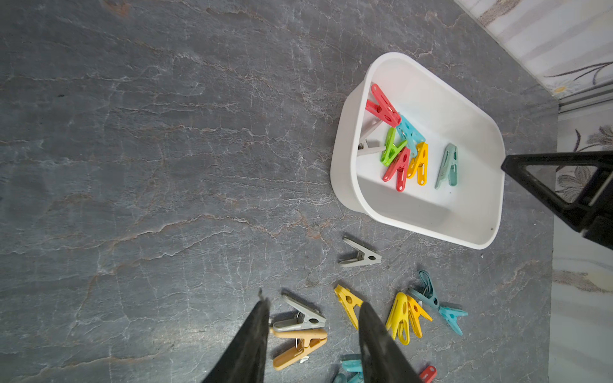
| pre-approach end effector alignment for the red clothespin at 384,110 | Right: 0.087 m / up: 0.051 m. |
| the grey clothespin at 367,258 forward separation from fingertips along the tool axis | 0.129 m. |
| the white plastic storage box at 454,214 side-to-side offset relative to the gripper | Right: 0.215 m. |
| fingertip approach offset of the white plastic storage box | 0.207 m. |
| fingers to the teal clothespin at 448,172 forward along the tool axis | 0.236 m. |
